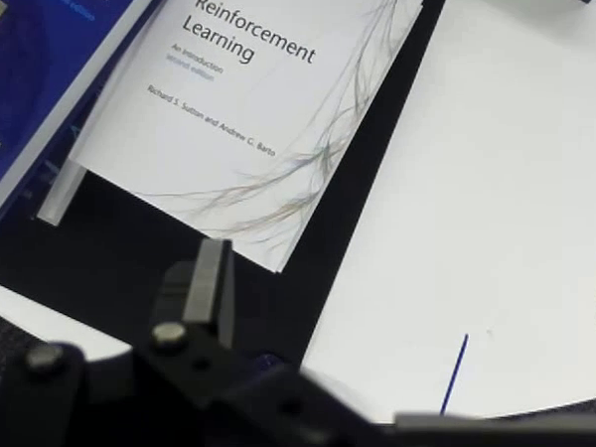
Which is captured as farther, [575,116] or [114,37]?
[575,116]

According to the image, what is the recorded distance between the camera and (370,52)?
19.27 inches

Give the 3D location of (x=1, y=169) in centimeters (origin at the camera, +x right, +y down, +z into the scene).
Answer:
(-20.2, -3.7, 45.7)

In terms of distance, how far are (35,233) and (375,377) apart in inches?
11.26

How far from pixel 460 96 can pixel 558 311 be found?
6.82 inches

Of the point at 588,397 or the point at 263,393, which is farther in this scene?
the point at 588,397

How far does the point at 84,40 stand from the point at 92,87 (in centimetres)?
3.6

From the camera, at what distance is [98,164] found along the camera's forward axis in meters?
0.501

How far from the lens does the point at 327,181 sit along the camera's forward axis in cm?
49.0

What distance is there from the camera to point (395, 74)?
524 mm

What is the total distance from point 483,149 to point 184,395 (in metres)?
0.449

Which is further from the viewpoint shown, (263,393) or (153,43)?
(153,43)

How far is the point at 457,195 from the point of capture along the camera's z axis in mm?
512

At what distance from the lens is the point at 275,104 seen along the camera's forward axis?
1.617 feet

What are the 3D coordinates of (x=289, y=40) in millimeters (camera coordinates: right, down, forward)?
(-6, -136, 496)

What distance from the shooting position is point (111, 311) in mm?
524

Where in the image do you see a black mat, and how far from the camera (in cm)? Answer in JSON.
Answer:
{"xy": [123, 252], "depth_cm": 52.7}

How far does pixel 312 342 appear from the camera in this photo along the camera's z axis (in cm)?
51.1
